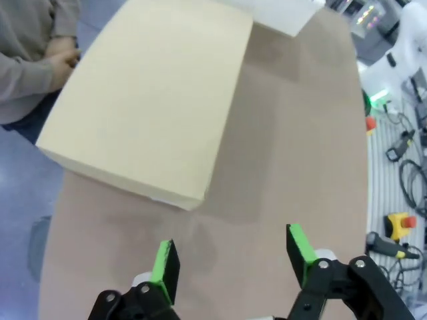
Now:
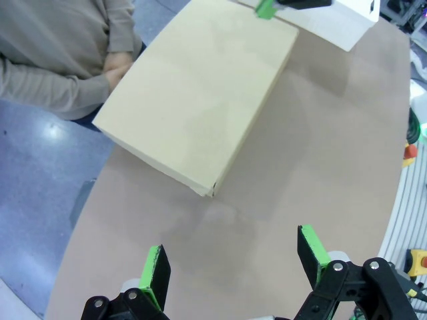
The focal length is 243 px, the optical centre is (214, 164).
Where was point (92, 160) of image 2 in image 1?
[35, 198]
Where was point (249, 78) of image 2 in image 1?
[215, 69]
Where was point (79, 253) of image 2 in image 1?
[55, 307]
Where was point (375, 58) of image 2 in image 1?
[319, 41]
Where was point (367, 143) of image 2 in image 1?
[330, 122]
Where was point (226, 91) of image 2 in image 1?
[194, 85]
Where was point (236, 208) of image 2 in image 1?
[220, 215]
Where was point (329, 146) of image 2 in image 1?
[296, 132]
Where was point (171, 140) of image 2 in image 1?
[142, 149]
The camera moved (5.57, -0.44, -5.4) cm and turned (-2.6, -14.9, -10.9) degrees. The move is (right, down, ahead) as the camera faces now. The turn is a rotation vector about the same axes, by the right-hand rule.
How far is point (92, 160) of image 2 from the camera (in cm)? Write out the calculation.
Match in image 1: (35, 198)
Lens distortion: too large to triangulate
Estimated depth ≈ 142.1 cm
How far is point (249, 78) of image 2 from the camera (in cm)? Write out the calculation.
Match in image 1: (215, 69)
Lens distortion: too large to triangulate
Estimated depth ≈ 35.7 cm
